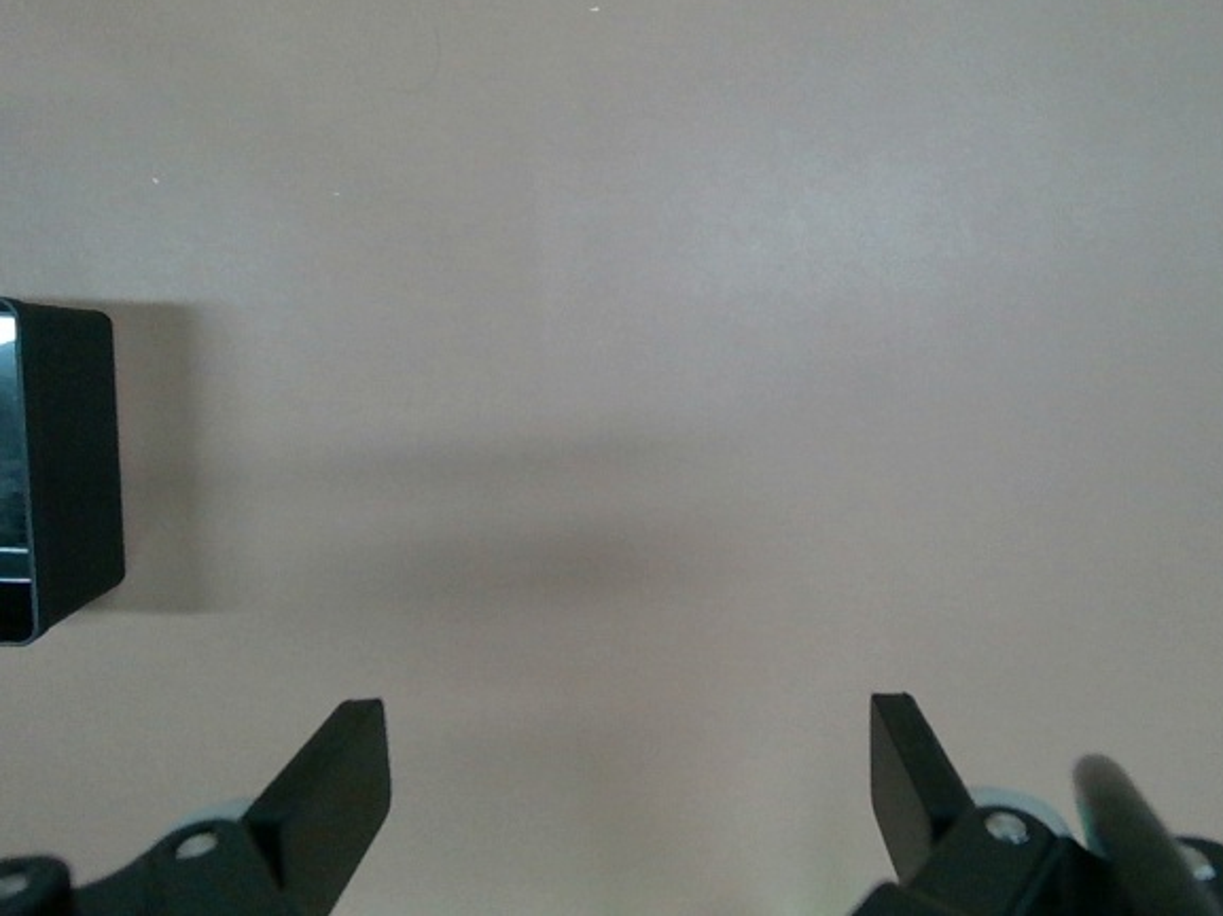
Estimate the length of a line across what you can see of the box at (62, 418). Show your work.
Actual span: about 22.4 cm
Endpoints: (62, 308), (62, 620)
Span in pixels = 620 - 308 = 312 px
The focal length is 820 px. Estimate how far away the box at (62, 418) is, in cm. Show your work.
Depth = focal length * actual span / span in pixels = 820 * 22.4 / 312 = 58.9 cm
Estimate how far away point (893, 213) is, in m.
0.624
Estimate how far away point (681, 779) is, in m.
0.683
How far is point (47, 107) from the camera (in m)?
0.627
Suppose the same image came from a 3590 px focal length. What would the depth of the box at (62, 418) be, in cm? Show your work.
Depth = focal length * actual span / span in pixels = 3590 * 22.4 / 312 = 257.7 cm
